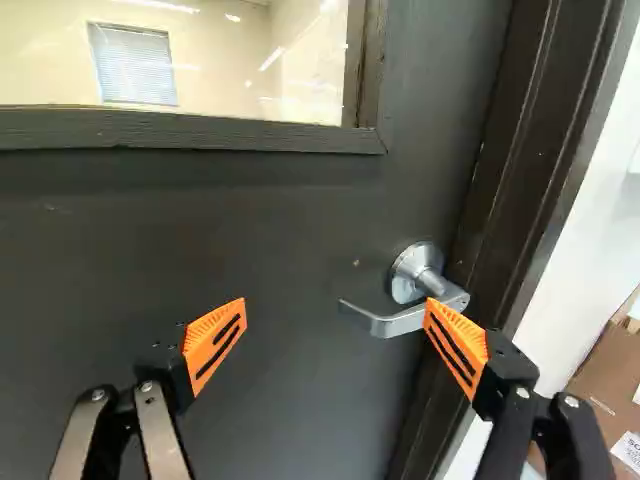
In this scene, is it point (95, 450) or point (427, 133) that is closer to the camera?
point (95, 450)

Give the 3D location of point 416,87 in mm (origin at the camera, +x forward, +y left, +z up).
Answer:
(210, -79, 147)

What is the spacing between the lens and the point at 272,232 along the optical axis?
0.654ft

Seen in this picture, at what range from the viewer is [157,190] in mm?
154

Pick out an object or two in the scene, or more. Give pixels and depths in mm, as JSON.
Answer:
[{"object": "lever handle", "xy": [395, 322], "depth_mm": 216}]

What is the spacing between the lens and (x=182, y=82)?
150mm

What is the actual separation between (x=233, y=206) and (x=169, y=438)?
5.48 inches

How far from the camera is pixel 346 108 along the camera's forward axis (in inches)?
7.93

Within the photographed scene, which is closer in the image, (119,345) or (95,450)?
(95,450)

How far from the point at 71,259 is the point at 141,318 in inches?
2.32

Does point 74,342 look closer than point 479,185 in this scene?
Yes

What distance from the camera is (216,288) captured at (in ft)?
0.64

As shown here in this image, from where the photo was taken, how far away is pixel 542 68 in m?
0.22

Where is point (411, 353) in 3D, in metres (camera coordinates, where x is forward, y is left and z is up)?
(0.372, -0.130, -0.160)

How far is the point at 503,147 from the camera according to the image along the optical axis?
25.2 cm

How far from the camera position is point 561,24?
0.20 metres

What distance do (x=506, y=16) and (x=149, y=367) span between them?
401 mm

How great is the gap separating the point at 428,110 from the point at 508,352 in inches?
8.40
